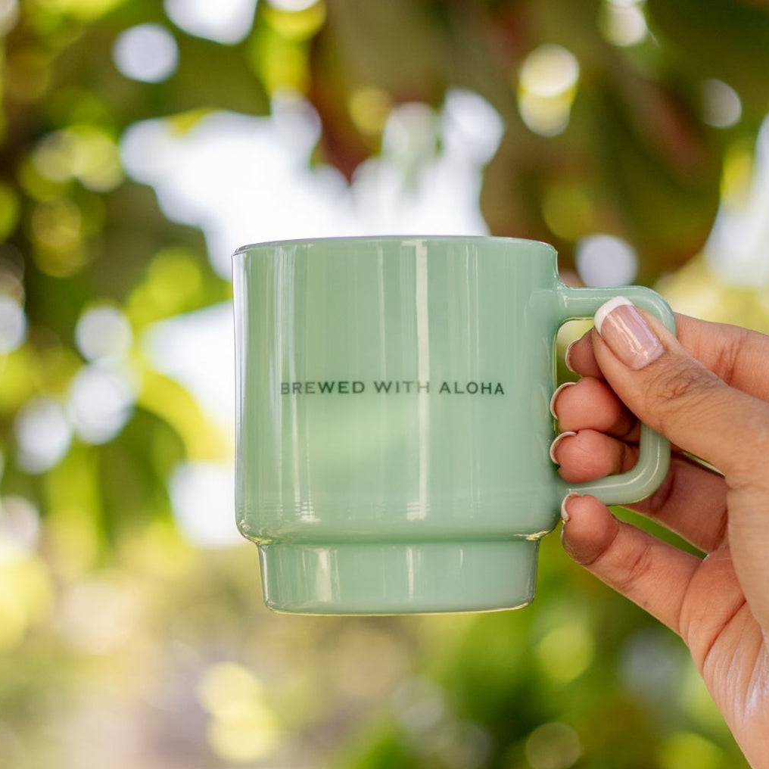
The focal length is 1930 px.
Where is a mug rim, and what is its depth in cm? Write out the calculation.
Pixel: (397, 238)
Endpoints: (233, 252), (552, 245)
Size in the image = sqrt((552 - 233)**2 + (252 - 245)**2) = 319 px
Actual size ~ 8.0 cm
Distance = focal length * actual size / size in the image = 1930 * 8.0 / 319 = 48.4 cm
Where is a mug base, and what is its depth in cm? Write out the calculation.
Pixel: (397, 577)
Endpoints: (263, 579), (535, 574)
Size in the image = sqrt((535 - 263)**2 + (579 - 574)**2) = 272 px
Actual size ~ 6.9 cm
Distance = focal length * actual size / size in the image = 1930 * 6.9 / 272 = 49.0 cm
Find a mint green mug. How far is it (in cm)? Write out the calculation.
Pixel: (407, 420)
Endpoints: (378, 611), (433, 236)
Size in the image = sqrt((433 - 378)**2 + (611 - 236)**2) = 379 px
Actual size ~ 9.5 cm
Distance = focal length * actual size / size in the image = 1930 * 9.5 / 379 = 48.4 cm
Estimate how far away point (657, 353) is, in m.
0.51
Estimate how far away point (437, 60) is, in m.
0.67
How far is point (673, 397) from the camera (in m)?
0.50
